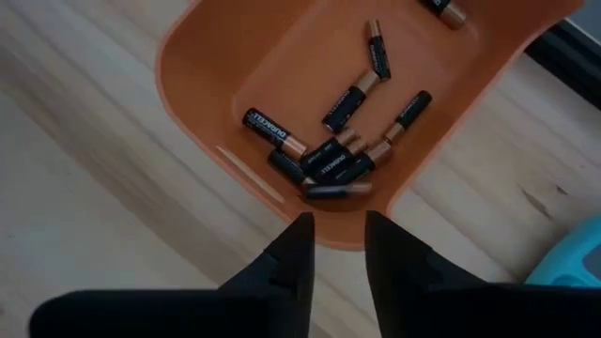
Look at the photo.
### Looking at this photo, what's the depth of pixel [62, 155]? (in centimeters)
22.3cm

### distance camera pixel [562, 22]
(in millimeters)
208mm

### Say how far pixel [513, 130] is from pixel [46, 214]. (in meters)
0.343m

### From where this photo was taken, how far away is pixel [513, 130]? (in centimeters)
21.8cm

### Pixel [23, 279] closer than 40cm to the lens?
Yep

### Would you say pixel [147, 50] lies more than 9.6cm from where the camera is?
Yep

